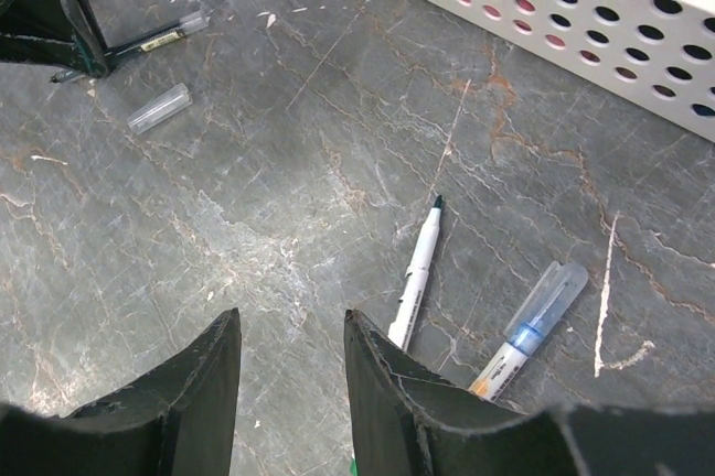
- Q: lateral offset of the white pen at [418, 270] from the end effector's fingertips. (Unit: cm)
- Best guess: 5.7 cm to the right.
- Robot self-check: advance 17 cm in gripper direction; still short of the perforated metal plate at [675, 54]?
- No.
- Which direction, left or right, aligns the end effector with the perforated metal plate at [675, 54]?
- Going by the photo, right.
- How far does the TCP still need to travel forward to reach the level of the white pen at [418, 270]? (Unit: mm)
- 55 mm or so.
